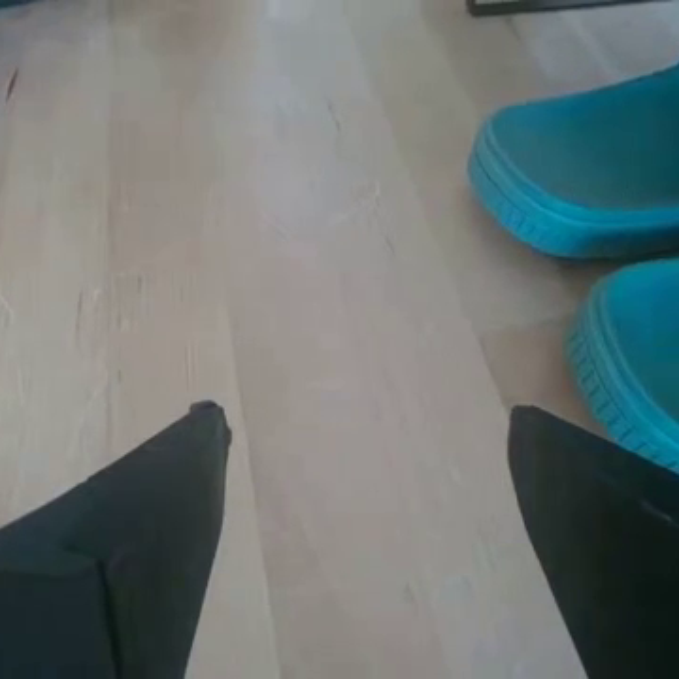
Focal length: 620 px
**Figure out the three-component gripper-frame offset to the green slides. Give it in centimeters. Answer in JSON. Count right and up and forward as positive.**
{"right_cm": 13.8, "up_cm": 4.8, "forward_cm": 18.9}

